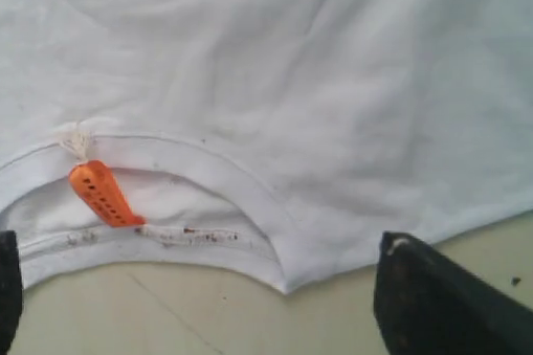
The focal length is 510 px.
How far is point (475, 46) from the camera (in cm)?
22.4
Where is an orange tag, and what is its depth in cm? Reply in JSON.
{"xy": [94, 183], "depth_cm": 24.7}
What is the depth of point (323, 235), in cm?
26.1
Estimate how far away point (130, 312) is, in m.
0.297
